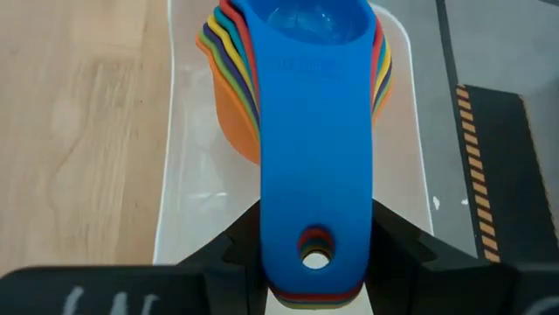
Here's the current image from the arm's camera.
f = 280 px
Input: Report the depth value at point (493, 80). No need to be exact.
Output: 63 inches.
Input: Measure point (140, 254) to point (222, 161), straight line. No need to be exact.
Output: 3 inches.
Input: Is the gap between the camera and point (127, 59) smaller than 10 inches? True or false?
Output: True.
